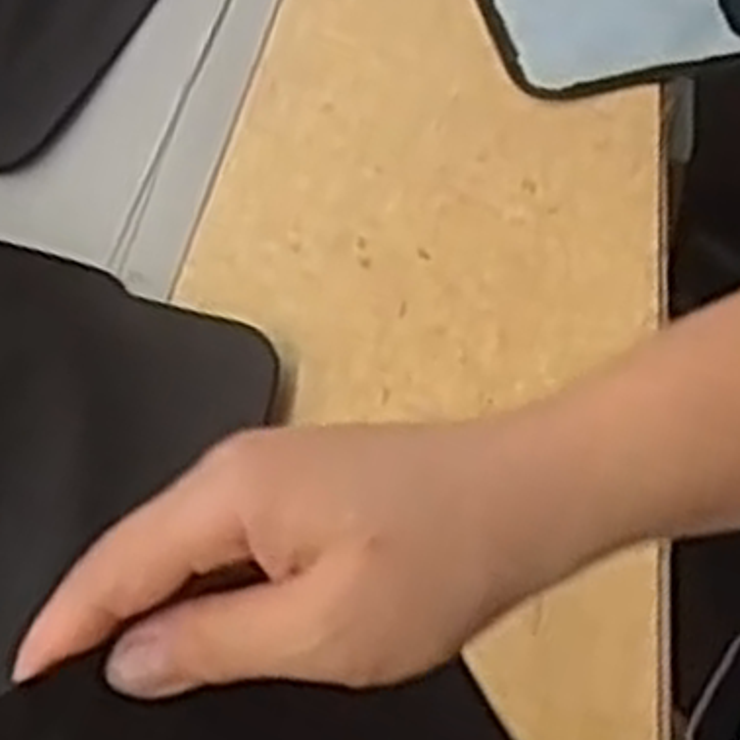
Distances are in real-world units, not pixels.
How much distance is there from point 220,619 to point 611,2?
0.38 m

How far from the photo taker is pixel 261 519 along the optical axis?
1.076 feet

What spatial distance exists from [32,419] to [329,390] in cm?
11.0

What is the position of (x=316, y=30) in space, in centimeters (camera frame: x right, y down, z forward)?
(-2.2, -14.3, 63.0)

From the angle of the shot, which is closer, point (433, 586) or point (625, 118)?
point (433, 586)

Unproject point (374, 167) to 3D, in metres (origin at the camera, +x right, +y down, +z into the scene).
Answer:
(0.002, -0.081, 0.602)

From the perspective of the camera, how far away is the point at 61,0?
621mm

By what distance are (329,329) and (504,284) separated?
0.07 m

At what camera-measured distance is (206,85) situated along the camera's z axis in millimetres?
622

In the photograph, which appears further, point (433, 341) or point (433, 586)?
point (433, 341)

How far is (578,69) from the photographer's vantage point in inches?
24.15

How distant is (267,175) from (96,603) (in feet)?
0.99

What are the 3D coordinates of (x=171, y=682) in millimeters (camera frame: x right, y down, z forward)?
(-45, 70, 345)

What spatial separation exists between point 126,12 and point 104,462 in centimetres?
20.5

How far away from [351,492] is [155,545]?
45 millimetres

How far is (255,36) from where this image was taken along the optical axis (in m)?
0.63

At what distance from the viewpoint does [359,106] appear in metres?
0.62

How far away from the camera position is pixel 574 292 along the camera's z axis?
22.81 inches

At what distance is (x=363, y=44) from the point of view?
626 millimetres

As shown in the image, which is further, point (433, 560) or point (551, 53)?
point (551, 53)

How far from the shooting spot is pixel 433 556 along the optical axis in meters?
0.33
